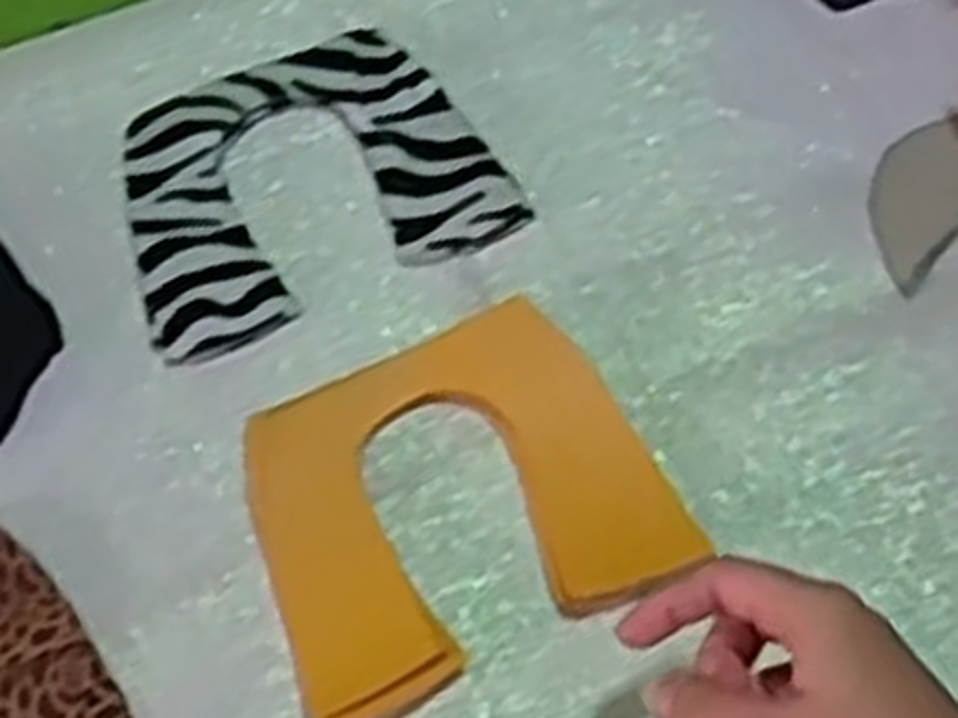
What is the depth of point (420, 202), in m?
0.705
